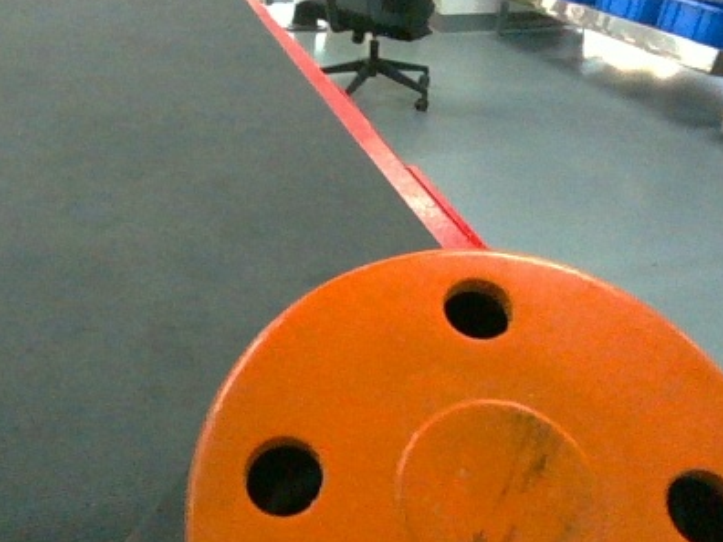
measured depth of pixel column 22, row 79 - 954 mm.
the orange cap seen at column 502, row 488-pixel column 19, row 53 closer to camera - The orange cap seen at column 502, row 488.
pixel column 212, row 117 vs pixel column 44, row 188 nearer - Pixel column 44, row 188.
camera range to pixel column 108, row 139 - 785 mm.
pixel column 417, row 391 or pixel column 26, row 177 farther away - Pixel column 26, row 177.
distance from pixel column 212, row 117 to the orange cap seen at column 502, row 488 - 832 mm.
